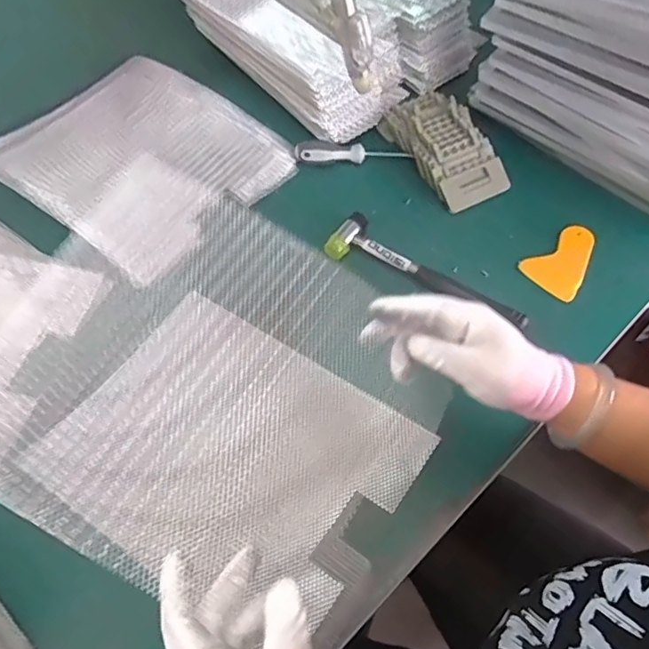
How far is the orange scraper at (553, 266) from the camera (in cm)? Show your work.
Opposite edges: (585, 227), (541, 290)
Actual span ≈ 8.9 cm
Span in the image = √((585 - 541)² + (290 - 227)²) = 77 px
Focal length ≈ 550 px
Distance from the camera = focal length × actual span / span in the image = 550 × 8.9 / 77 = 63.6 cm
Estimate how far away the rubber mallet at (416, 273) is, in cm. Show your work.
Opposite edges: (324, 246), (528, 322)
Actual span ≈ 24.7 cm
Span in the image = √((528 - 324)² + (322 - 246)²) = 218 px
Distance from the camera = focal length × actual span / span in the image = 550 × 24.7 / 218 = 62.3 cm
